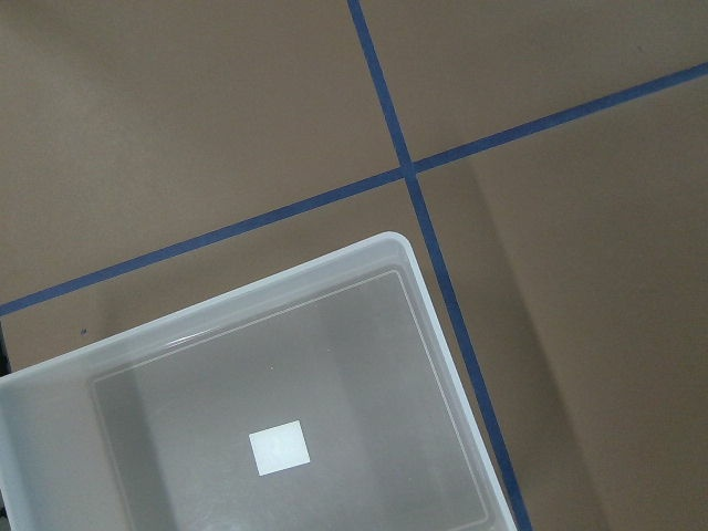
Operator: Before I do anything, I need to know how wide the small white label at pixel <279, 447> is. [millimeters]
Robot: 45 mm
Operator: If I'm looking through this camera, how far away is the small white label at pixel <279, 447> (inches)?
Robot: 17 in
